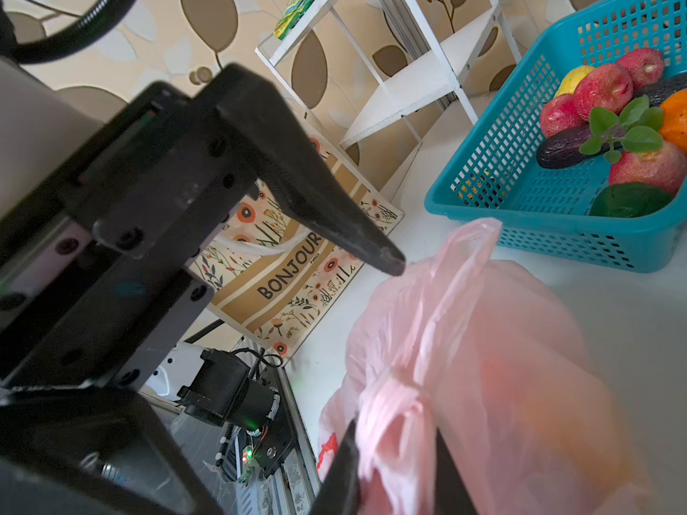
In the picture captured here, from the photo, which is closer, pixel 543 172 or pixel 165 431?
pixel 165 431

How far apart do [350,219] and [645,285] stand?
0.974 ft

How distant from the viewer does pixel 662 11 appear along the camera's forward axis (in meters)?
0.316

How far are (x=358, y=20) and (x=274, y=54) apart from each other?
0.326 m

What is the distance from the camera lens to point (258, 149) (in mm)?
109

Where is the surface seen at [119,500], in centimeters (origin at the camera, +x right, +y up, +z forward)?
(-5.8, -6.0, 9.3)

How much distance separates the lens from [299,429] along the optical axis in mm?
471

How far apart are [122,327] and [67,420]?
0.034 m

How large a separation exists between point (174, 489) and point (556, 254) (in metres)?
0.355

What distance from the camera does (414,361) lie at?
0.091 metres

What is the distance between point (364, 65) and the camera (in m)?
0.758

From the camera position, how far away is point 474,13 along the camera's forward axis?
0.601 m

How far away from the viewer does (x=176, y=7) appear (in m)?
0.632

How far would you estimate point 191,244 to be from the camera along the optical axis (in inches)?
5.67

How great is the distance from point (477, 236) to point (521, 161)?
392 millimetres

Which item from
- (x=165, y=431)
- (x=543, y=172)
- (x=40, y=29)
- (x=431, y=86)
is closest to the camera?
(x=165, y=431)

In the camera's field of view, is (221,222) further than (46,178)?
Yes

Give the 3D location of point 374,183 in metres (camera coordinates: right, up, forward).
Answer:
(0.083, 0.173, 0.779)

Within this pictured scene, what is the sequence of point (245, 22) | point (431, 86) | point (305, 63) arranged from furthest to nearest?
point (305, 63) > point (245, 22) > point (431, 86)

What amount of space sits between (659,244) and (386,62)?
74.4 centimetres

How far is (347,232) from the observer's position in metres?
0.116

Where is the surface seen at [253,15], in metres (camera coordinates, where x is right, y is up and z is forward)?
(-0.176, 0.463, 0.673)

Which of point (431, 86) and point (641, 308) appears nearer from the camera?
point (641, 308)
